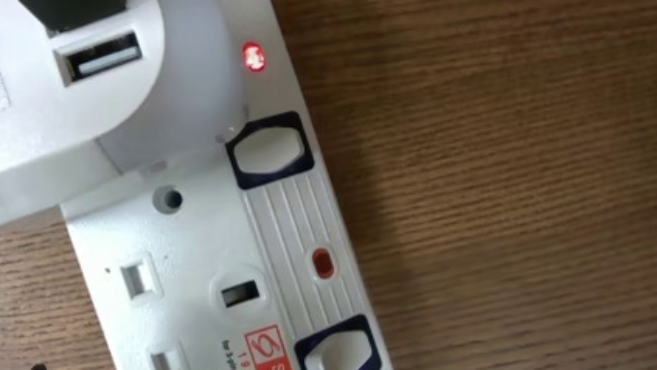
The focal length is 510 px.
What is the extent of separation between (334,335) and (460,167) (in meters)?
0.06

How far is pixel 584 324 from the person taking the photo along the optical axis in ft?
0.49

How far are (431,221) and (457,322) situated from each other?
31 mm

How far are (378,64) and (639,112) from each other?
79 mm

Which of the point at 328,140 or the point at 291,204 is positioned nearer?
the point at 291,204

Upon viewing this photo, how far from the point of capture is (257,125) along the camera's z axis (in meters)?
0.12

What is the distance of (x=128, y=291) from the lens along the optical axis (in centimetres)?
11.7

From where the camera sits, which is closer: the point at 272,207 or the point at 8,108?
the point at 8,108

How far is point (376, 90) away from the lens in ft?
0.49

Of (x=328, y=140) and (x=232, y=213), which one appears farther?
(x=328, y=140)

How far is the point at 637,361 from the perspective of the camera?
5.97 inches

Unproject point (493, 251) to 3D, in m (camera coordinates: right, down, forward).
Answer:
(0.048, 0.020, 0.150)

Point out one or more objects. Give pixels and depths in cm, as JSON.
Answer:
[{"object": "small red light", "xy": [253, 58], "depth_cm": 12.0}]

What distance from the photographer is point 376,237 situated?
0.15 meters

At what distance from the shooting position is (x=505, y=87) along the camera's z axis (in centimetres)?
15.2

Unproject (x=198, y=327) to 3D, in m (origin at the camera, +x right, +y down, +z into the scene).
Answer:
(-0.031, 0.034, 0.118)

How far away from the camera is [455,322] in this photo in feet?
0.49

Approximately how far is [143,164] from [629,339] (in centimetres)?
14.6
